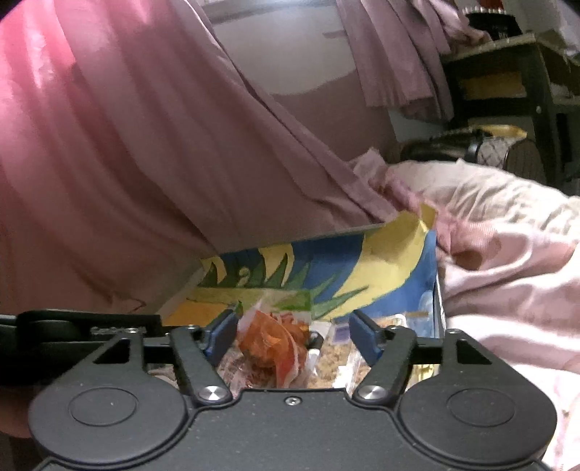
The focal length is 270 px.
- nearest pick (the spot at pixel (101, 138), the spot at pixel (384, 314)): spot at pixel (384, 314)
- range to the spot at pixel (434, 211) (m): 0.26
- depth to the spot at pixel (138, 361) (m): 0.06
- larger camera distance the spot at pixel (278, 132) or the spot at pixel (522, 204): spot at pixel (278, 132)
